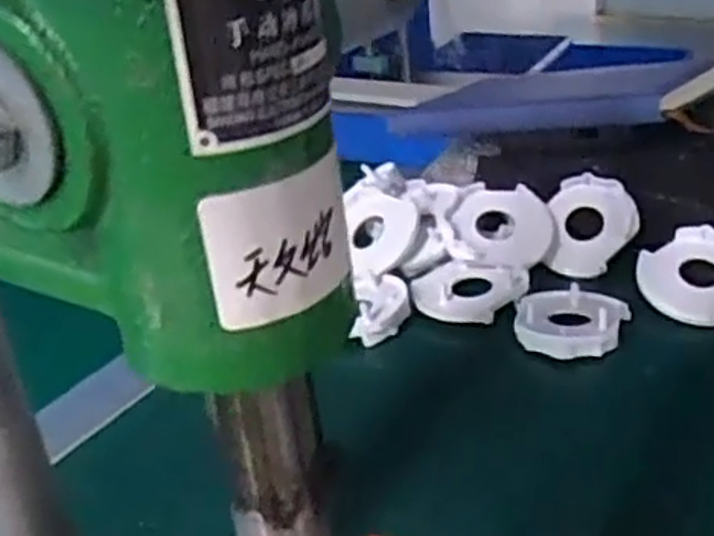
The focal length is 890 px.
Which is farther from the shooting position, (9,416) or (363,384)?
(363,384)

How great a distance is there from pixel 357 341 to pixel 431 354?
4.3 cm

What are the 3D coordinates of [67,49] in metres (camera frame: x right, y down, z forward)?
(-0.042, -0.032, 0.139)

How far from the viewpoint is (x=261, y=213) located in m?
0.149

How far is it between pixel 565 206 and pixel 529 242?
0.038m

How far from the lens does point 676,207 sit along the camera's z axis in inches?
21.89

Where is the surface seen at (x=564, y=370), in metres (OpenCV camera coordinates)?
(0.114, 0.057, 0.484)

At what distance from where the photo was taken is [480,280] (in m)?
0.548

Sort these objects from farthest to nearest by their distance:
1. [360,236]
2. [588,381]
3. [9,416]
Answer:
[360,236]
[588,381]
[9,416]

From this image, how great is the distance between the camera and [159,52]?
0.135m

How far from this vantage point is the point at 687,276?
511mm

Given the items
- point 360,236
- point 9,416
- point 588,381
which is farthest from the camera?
point 360,236

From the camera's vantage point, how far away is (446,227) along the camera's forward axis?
564 millimetres

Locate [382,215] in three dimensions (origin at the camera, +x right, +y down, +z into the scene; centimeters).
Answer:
(1.8, -3.5, 58.8)

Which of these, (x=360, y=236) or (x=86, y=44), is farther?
(x=360, y=236)

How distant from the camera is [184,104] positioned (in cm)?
13.8

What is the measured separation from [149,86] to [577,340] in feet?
1.207

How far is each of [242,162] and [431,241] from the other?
0.426m

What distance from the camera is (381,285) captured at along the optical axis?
0.549 metres

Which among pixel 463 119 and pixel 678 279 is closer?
pixel 678 279

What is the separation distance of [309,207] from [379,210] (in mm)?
435

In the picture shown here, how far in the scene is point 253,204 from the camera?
148 mm

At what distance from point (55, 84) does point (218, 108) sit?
0.024 m
